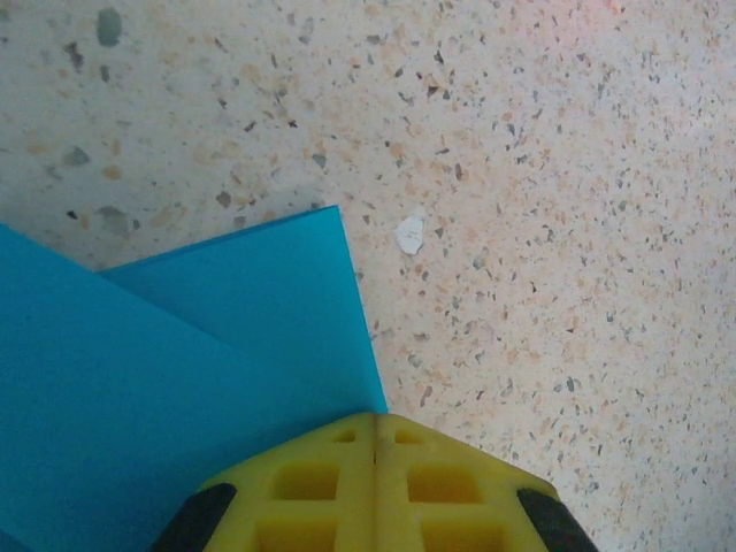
the paper at (174, 381) distance from lens: 0.070 m.
the surface at (296, 207) camera range: 0.084 m.
the surface at (719, 224) depth estimate: 0.176 m.
depth reading for the surface at (79, 30): 0.064 m.
the surface at (719, 224) / the paper at (174, 381) distance: 0.203 m.
further back: the surface at (271, 450) or the surface at (593, 262): The surface at (593, 262).
the surface at (296, 207) / the surface at (271, 450) distance: 0.043 m.
the surface at (274, 427) camera distance: 0.079 m.
